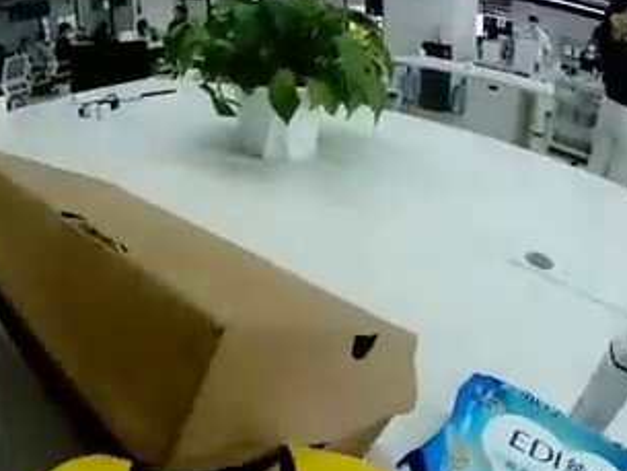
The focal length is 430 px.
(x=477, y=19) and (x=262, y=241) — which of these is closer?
(x=262, y=241)

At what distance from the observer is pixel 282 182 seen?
2.087 ft

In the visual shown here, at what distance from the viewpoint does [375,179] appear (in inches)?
26.30

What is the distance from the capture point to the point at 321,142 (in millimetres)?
827

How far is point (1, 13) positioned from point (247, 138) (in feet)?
20.790

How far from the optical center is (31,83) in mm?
4199

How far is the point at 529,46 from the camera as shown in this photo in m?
4.393

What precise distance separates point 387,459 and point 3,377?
28.6cm

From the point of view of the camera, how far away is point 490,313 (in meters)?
0.387

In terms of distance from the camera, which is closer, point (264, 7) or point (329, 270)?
point (329, 270)

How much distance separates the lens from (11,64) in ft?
12.645

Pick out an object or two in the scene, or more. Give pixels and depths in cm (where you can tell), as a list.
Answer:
- potted plant (286, 54): 60.8 cm
- spray bottle (619, 363)

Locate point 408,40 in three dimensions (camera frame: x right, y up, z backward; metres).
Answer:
(1.299, 2.441, -5.036)

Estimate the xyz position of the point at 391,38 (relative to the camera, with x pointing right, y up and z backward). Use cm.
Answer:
(110.7, 250.5, -512.9)

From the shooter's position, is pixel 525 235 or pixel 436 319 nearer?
pixel 436 319

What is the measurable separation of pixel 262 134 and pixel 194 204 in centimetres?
21.9

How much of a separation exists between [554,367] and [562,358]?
0.69 inches

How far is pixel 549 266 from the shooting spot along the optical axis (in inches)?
18.71
